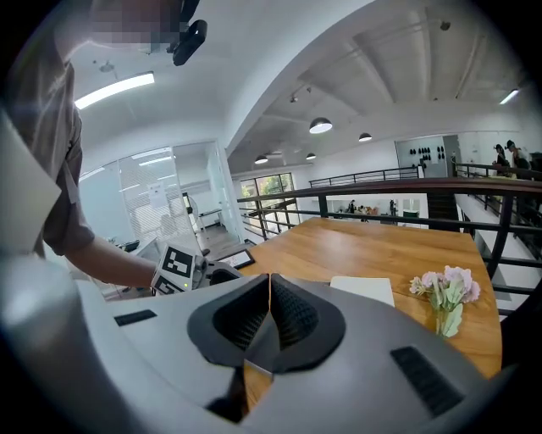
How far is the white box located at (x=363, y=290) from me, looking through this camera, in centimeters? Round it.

22 cm

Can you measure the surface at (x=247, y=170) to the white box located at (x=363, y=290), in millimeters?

5817 mm

